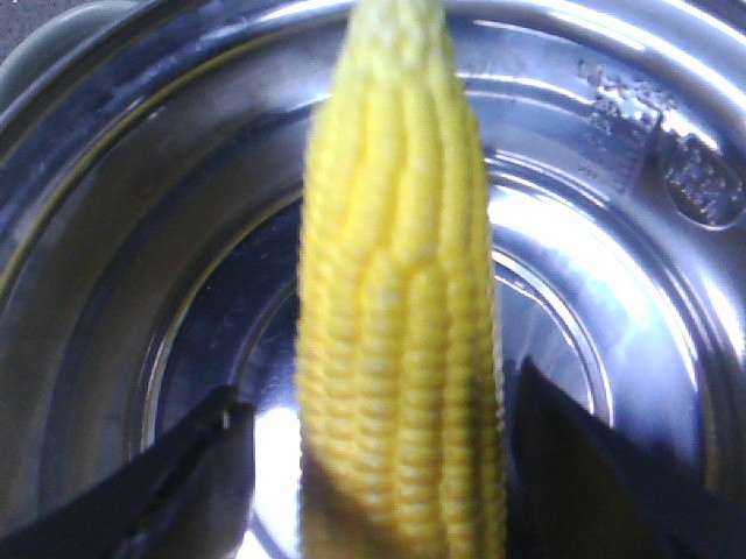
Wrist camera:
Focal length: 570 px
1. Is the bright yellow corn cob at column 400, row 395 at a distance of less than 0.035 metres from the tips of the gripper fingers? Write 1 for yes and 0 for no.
1
